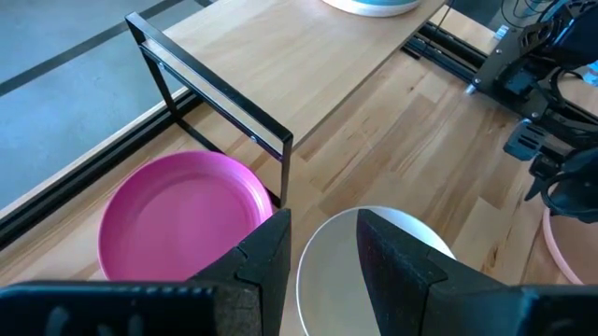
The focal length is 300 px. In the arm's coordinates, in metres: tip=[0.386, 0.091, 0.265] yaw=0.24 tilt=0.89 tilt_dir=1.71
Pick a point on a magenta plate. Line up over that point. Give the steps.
Magenta plate: at (177, 219)
Spot straight below the gripper: (283, 310)
Offset right in the picture ~ -0.134 m
Offset up in the picture ~ 0.100 m
Picture right, in the arm's axes = (cos(yaw), sin(yaw)) = (cos(0.24), sin(0.24)) = (0.971, 0.238)
Picture up, in the arm's axes = (-sin(yaw), cos(yaw)) = (-0.238, 0.971)
Move = offset right * picture right + offset up * picture up = -0.134 * (0.971, 0.238) + 0.100 * (-0.238, 0.971) = (-0.154, 0.065) m
New position = tip + move = (0.386, 0.091) + (-0.154, 0.065) = (0.232, 0.156) m
Length of the move = sqrt((-0.154)**2 + 0.065**2) = 0.167 m
Lined up before moving (within 0.02 m)? 0.167 >= 0.02, so no
